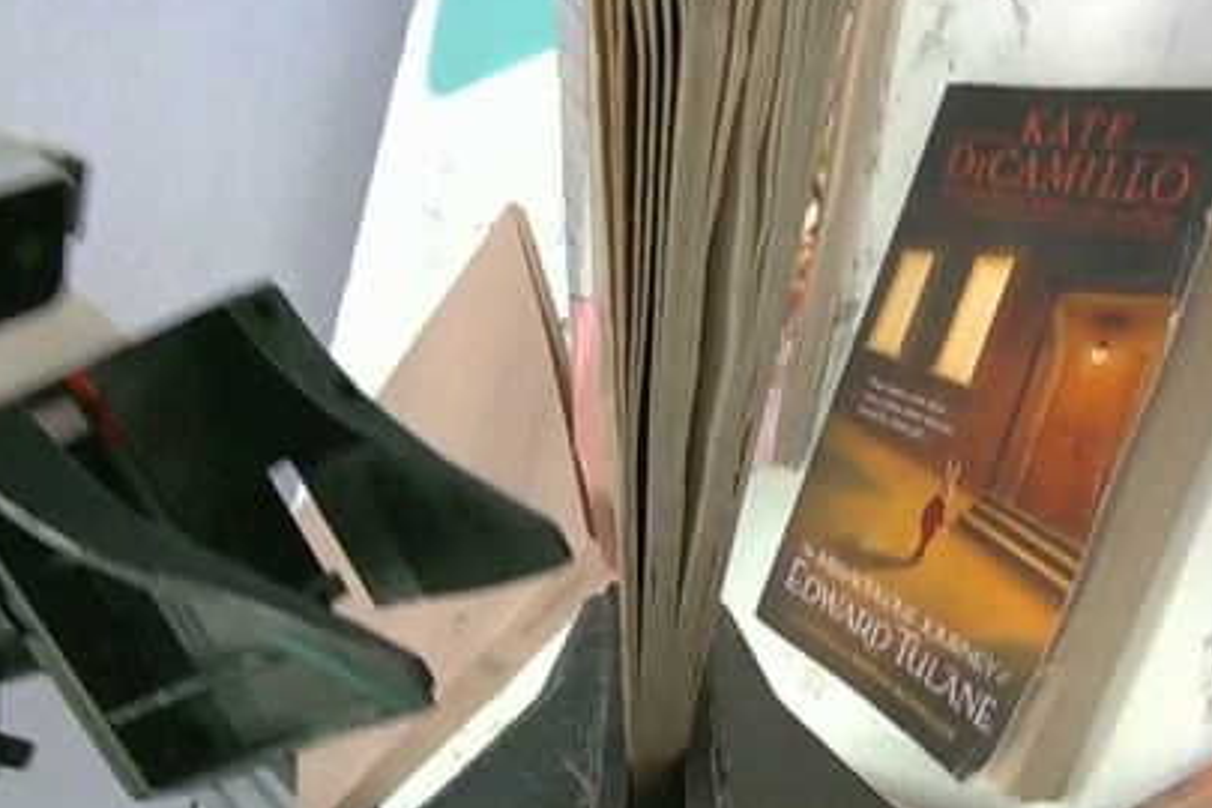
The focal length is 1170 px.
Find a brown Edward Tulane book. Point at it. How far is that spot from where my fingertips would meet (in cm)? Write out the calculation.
Where the fingertips would meet: at (664, 627), depth ≈ 14.9 cm
Brown Edward Tulane book: at (1087, 252), depth ≈ 32.9 cm
Forward = object depth − fingertip depth = 32.9 − 14.9 = 18.0 cm
Right of the fingertips ≈ 11.7 cm
Down from the fingertips ≈ -8.0 cm
Straight-line distance = √(forward² + right² + down²) = √(18.0² + 11.7² + (-8.0)²) = 22.9 cm
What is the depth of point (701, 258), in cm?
9.2
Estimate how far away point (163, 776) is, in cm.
27.3
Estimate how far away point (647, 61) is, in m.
0.09
